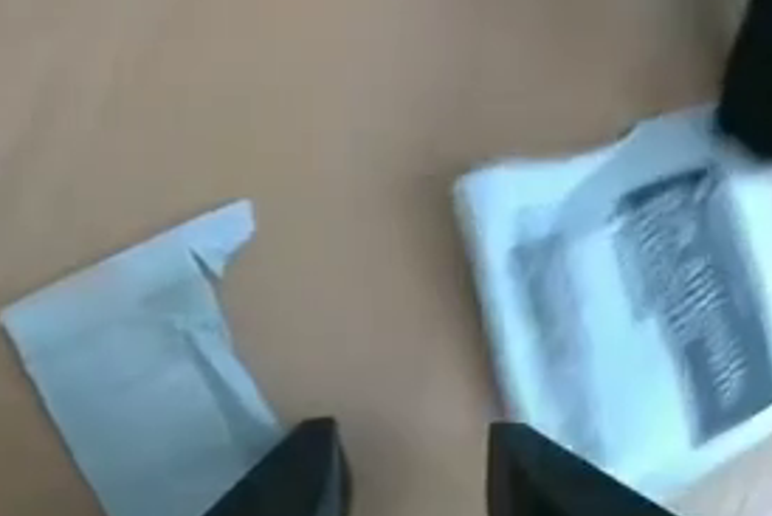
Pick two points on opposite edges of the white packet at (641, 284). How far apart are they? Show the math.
True span ≈ 5.2 cm
Edge pixels: (598, 150), (702, 475)
Span in pixels = √((702 − 598)² + (475 − 150)²) = 341 px
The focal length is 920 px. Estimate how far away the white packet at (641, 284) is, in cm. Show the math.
Depth = focal length × true span ÷ span in pixels = 920 × 5.2 ÷ 341 = 14.0 cm
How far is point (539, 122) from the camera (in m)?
0.127
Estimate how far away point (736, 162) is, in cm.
14.5
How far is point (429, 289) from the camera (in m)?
0.125
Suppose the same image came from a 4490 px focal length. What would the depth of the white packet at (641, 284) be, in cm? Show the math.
Depth = focal length × true span ÷ span in pixels = 4490 × 5.2 ÷ 341 = 68.5 cm
